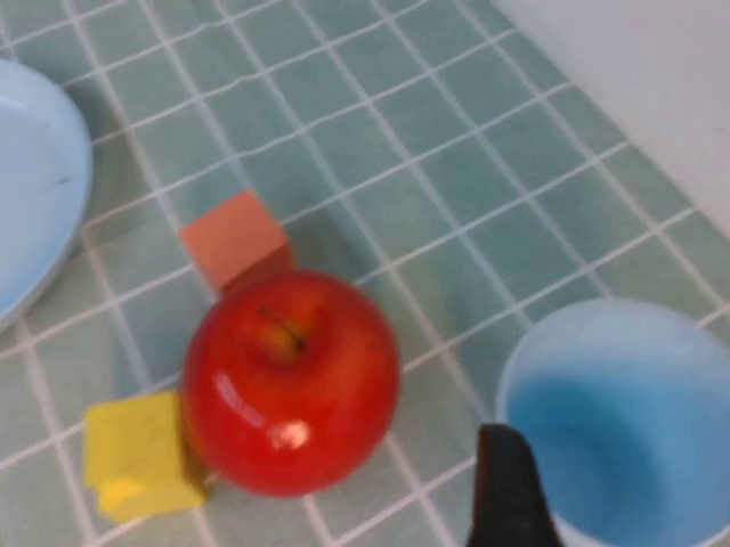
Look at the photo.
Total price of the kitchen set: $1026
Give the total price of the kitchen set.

$1026

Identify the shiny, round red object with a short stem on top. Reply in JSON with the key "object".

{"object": "apple"}

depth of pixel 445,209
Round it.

The picture puts pixel 445,209 at a depth of 0.37 meters.

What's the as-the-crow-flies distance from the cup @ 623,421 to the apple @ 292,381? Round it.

The Euclidean distance from the cup @ 623,421 to the apple @ 292,381 measures 0.14 meters.

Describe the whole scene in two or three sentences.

A shiny red apple sits on a green surface with a grid of pale lines, next to an orange-red block and a yellow block. A light blue round dish is partly visible on the left, and a blue cup stands at the lower right. A dark part, likely a gripper finger, reaches in from the bottom edge.

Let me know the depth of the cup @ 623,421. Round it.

Measured from the camera, the cup @ 623,421 is 0.29 meters away.

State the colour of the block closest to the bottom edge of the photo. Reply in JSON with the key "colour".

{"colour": "yellow"}

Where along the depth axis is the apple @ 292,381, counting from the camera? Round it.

Seen from the camera, the apple @ 292,381 lies at a depth of 0.25 meters.

